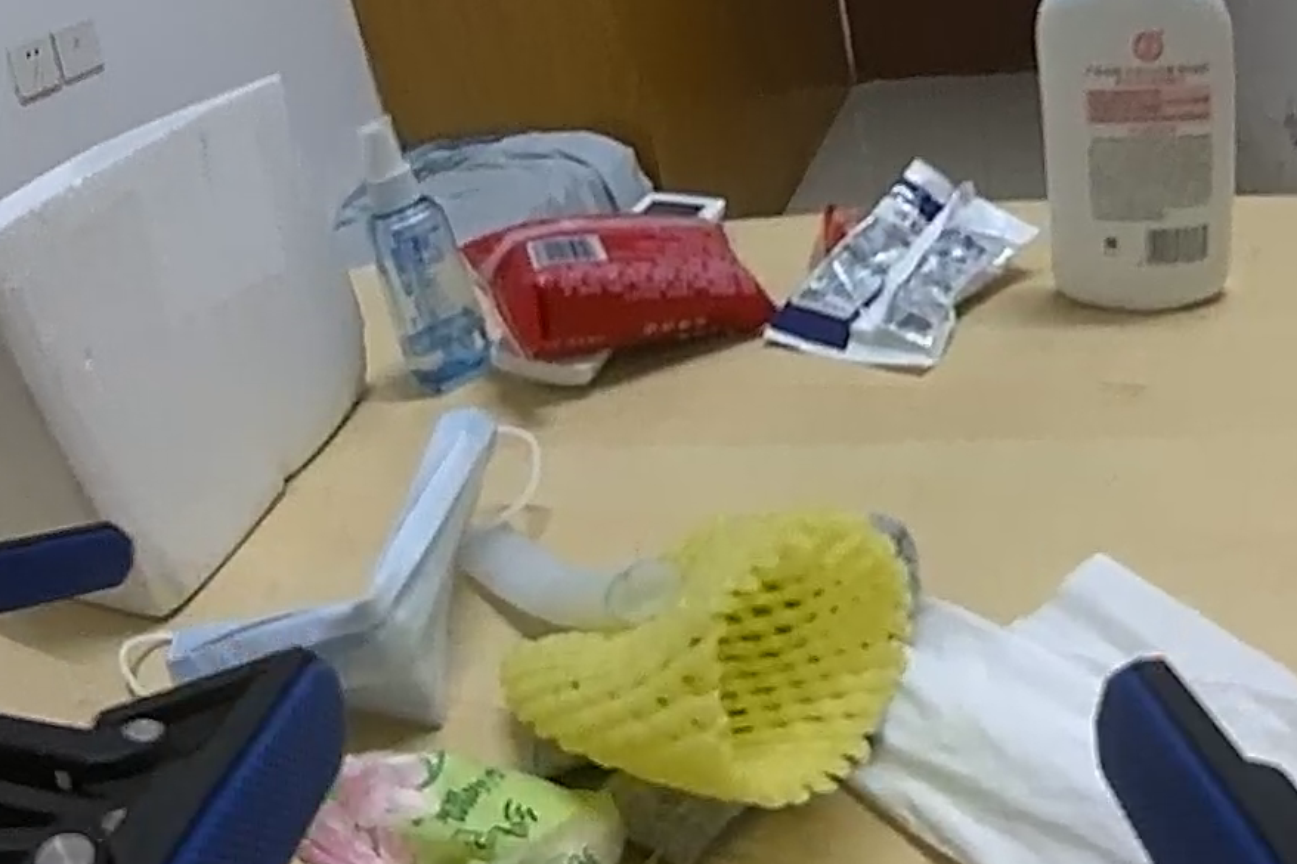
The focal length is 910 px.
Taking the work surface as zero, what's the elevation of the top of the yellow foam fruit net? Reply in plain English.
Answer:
Its top is 80 mm up.
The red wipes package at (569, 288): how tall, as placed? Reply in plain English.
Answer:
It's 60 mm tall.
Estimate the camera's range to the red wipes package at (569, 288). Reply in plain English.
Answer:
The red wipes package at (569, 288) sits about 357 mm away.
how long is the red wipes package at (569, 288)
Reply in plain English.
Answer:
around 108 mm
